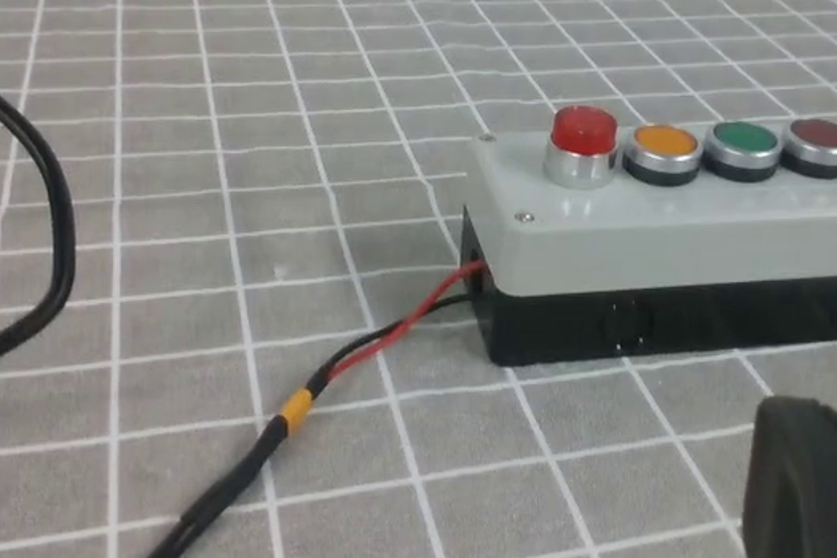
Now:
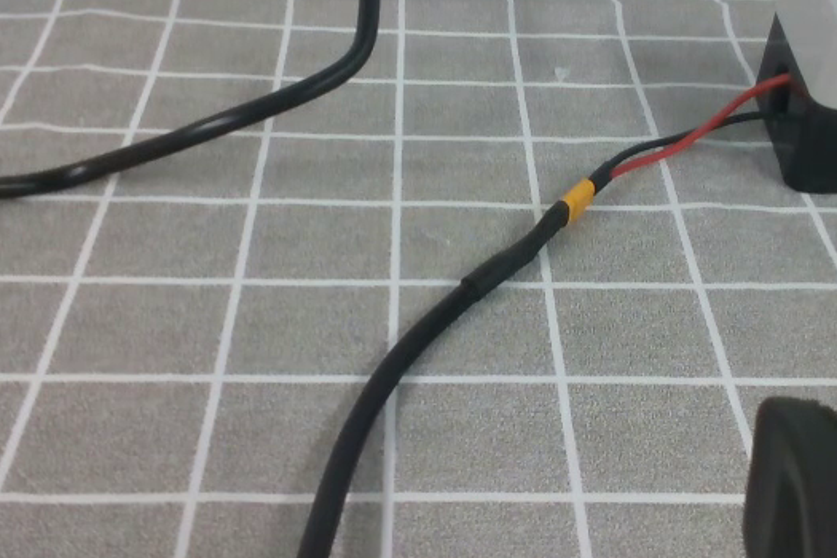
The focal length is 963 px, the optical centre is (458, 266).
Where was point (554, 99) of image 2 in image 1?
[274, 300]
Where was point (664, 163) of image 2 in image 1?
[380, 354]
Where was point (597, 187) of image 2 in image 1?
[314, 393]
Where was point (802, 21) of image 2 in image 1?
[482, 216]
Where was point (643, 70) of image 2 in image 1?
[358, 259]
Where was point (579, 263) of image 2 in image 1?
[302, 474]
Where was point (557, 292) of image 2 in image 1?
[281, 510]
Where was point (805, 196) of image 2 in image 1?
[509, 371]
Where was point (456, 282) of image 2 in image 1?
[176, 519]
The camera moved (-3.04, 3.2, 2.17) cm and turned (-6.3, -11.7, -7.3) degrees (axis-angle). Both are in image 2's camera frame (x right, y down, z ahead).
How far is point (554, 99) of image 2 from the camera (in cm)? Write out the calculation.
Match in image 1: (274, 300)
Lens distortion: small
Corrected for the turn = (274, 300) rotated by (6.3, 11.7, 7.3) degrees = (476, 183)
Shift in y = 183 - 99 = 84 px
Pixels from centre = 183 - 266 = -83 px
Depth = (focal length * move down - pixels from centre * move ahead) / shift = (963 * 3.2 - (-83) * 2.17) / 84 = (3081.6 - (-180.11)) / 84 = 3261.71 / 84 = 38.8 cm
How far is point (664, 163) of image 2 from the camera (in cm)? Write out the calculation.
Match in image 1: (380, 354)
Lens distortion: small
Corrected for the turn = (380, 354) rotated by (6.3, 11.7, 7.3) degrees = (573, 250)
Shift in x = 573 - 664 = -91 px
Pixels from centre = 573 - 458 = 115 px
Depth = (focal length * move right - pixels from centre * move ahead) / shift = (963 * (-3.04) - 115 * 2.17) / (-91) = (-2927.52 - 249.55) / (-91) = -3177.07 / (-91) = 34.9 cm
